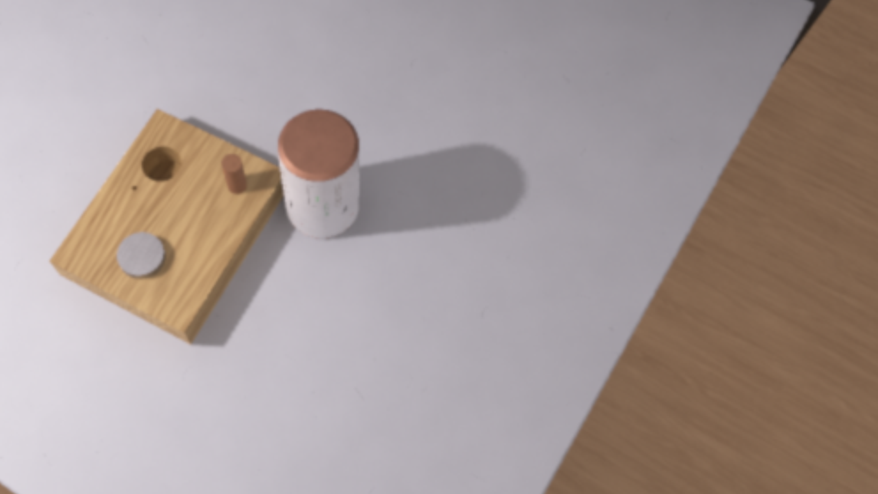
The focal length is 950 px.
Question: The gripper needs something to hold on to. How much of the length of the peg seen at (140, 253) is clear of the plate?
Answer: around 1 cm

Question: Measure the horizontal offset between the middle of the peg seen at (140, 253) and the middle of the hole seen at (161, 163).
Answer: around 9 cm

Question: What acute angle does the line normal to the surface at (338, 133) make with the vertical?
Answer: around 1°

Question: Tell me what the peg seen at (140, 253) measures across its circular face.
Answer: around 4 cm

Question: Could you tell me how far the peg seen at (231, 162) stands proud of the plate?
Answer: around 4 cm

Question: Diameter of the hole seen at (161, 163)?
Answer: around 4 cm

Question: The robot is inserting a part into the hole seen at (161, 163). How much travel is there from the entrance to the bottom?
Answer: around 3 cm

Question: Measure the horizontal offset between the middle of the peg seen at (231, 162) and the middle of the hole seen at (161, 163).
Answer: around 7 cm

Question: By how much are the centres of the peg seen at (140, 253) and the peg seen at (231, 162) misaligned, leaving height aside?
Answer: around 10 cm

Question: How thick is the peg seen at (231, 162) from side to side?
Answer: around 2 cm

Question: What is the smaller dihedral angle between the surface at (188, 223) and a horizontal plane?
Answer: around 0°

